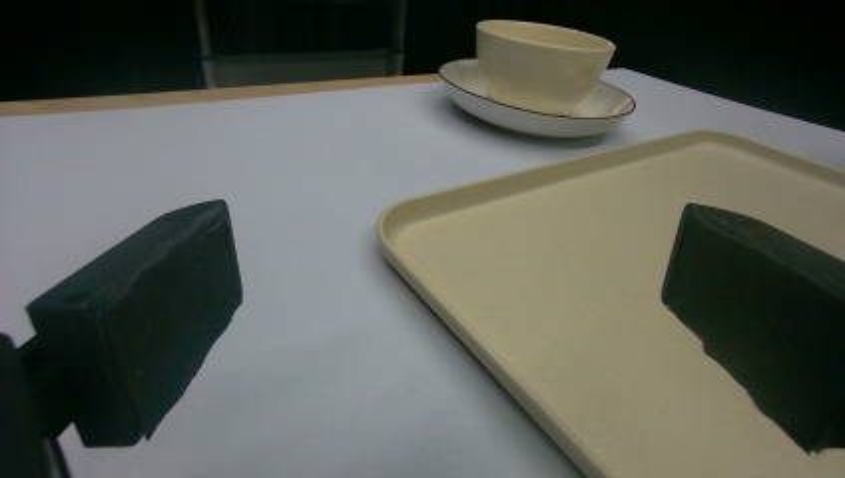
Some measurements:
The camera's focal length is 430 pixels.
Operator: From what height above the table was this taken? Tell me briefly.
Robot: It's 12.9 cm up.
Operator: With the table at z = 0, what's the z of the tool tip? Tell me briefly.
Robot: I'd estimate 7.2 cm.
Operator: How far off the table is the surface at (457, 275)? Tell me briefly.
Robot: It's 0.0 cm up.
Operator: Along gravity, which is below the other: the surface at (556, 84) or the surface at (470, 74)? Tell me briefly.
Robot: The surface at (470, 74) is lower.
